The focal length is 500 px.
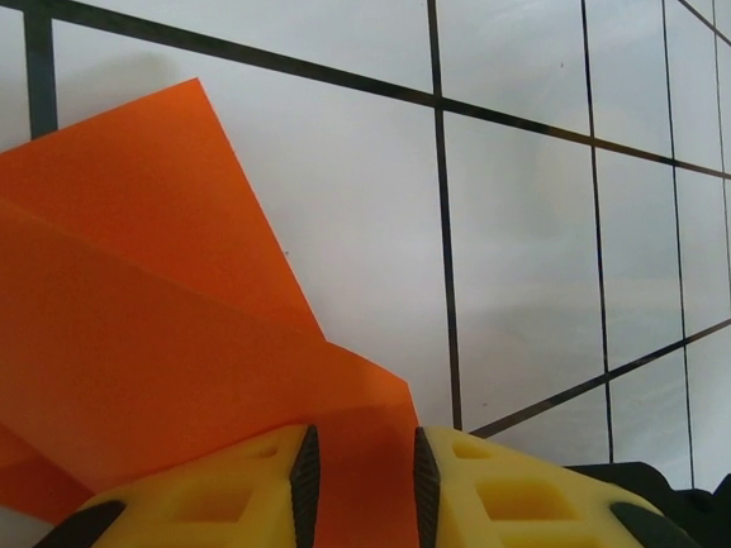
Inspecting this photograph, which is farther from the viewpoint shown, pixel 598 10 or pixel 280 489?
pixel 598 10

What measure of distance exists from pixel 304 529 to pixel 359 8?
118mm

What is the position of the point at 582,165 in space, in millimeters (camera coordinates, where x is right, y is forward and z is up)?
(88, 204, 44)

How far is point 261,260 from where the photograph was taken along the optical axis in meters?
0.100

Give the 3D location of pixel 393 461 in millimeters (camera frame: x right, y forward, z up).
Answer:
(6, 101, -37)

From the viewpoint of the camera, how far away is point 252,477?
71 mm

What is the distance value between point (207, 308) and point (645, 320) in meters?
0.230

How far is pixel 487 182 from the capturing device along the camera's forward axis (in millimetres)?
160

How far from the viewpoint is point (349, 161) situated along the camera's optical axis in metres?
0.122

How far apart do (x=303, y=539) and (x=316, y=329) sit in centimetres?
4.2

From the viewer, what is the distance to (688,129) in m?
0.296

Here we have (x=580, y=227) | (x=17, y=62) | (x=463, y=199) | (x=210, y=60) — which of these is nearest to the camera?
(x=17, y=62)

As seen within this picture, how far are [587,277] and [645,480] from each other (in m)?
0.096

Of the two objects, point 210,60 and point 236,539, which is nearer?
point 236,539

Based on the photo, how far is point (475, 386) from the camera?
153 millimetres

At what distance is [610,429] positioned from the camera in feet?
0.700

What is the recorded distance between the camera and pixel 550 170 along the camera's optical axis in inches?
7.34

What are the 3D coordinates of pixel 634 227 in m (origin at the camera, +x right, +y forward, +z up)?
(0.127, 0.237, 0.022)

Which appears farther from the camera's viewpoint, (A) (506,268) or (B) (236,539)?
(A) (506,268)

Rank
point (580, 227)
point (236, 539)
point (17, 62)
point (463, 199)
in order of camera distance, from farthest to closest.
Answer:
point (580, 227)
point (463, 199)
point (17, 62)
point (236, 539)

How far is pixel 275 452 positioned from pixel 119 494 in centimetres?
2.3

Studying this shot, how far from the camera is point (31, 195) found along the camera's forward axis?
7.6cm

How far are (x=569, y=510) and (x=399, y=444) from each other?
0.042m
